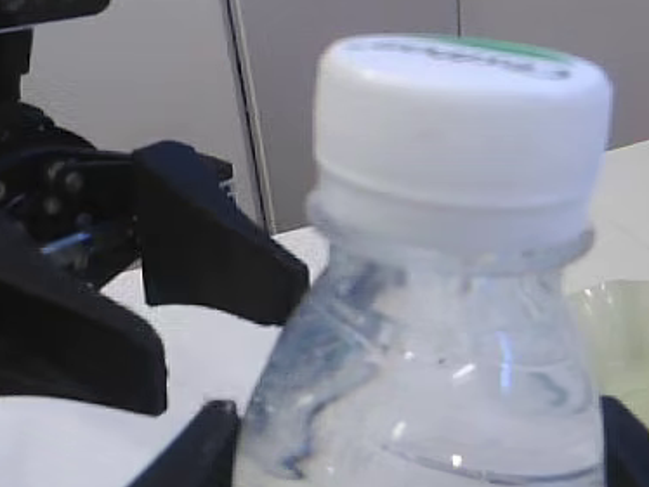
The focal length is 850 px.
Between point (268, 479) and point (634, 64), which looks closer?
point (268, 479)

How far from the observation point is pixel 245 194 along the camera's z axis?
4.628 feet

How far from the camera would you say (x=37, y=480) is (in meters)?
0.620

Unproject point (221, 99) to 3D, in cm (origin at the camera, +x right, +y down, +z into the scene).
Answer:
(-15.6, -22.0, 132.9)

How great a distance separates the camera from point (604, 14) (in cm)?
154.5

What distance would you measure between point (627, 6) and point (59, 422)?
1.297 metres

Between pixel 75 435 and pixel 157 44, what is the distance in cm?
78.2

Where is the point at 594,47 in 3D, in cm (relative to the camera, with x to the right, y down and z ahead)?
(50.9, -37.1, 157.1)

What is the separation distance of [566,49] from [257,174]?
632 millimetres

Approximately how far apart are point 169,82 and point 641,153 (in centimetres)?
71.0

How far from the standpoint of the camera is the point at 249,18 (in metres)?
1.297

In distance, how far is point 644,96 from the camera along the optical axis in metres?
1.651

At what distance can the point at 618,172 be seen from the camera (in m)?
0.949

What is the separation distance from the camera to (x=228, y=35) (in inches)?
51.10

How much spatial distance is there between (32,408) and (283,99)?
0.782m

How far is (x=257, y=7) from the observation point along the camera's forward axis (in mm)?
1298

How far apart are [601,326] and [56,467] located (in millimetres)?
410

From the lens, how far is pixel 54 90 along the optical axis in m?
1.354

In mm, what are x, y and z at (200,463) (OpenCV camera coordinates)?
(-14, 25, 98)
